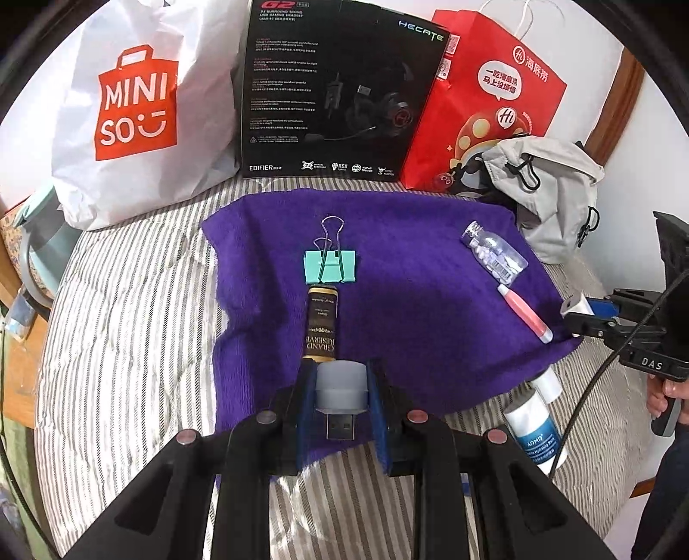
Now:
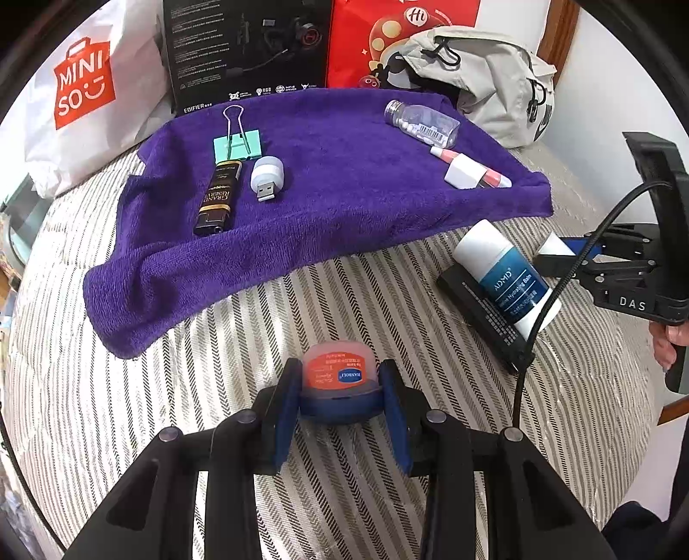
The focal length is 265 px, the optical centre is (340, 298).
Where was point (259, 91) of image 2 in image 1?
[334, 165]
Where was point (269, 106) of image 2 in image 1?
[355, 205]
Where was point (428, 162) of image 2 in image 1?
[495, 302]
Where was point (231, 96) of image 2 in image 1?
[304, 164]
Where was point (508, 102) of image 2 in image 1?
[566, 228]
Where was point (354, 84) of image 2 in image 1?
[431, 180]
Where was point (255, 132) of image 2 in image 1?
[351, 254]
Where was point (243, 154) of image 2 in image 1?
[336, 277]
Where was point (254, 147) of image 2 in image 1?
[348, 271]
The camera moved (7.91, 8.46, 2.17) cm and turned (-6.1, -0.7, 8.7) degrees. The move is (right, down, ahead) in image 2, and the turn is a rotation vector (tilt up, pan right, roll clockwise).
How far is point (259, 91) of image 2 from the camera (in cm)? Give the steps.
Match in image 1: (334, 165)
Lens distortion: too large to triangulate
Depth ≈ 26.3 cm
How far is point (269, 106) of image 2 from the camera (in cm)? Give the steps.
Match in image 1: (355, 205)
Lens distortion: too large to triangulate
Depth ≈ 21.8 cm
